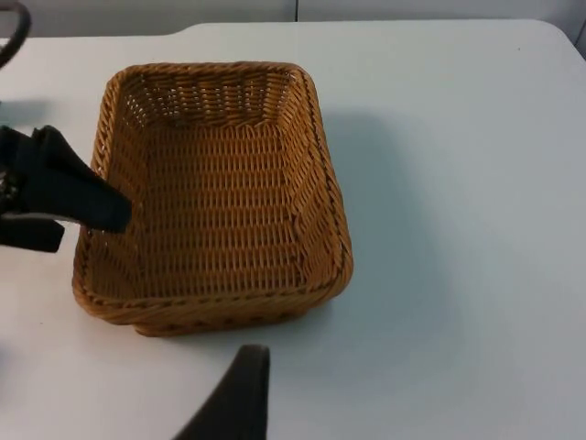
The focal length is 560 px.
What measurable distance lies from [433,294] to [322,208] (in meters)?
0.119

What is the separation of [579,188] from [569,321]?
167 millimetres

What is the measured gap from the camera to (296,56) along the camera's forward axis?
69.6cm

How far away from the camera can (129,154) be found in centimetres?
51.2

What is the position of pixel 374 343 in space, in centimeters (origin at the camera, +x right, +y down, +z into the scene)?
(6.4, 8.3, 43.4)

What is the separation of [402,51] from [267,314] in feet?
1.460

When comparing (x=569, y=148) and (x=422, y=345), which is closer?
(x=422, y=345)

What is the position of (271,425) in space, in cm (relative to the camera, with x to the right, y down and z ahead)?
(-1.4, 13.2, 38.9)

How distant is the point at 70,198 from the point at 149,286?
0.471 ft

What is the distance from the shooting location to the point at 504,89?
26.21 inches

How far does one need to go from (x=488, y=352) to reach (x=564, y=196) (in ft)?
0.681

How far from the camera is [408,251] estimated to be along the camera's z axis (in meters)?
0.496

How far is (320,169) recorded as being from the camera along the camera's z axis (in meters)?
0.466

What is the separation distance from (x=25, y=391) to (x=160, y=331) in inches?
3.95

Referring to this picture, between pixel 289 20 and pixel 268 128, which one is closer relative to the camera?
pixel 268 128

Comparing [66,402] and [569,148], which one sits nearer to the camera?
[66,402]

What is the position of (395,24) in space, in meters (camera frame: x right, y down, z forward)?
(0.138, -0.284, 0.755)

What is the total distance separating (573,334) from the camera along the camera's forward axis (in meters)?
0.447

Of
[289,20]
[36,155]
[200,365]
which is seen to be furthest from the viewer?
[289,20]

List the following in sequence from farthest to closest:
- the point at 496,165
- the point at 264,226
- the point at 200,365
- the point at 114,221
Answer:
1. the point at 496,165
2. the point at 264,226
3. the point at 200,365
4. the point at 114,221

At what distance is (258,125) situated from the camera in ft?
1.938

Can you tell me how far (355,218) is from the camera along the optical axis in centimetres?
52.0

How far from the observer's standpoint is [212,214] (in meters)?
0.508
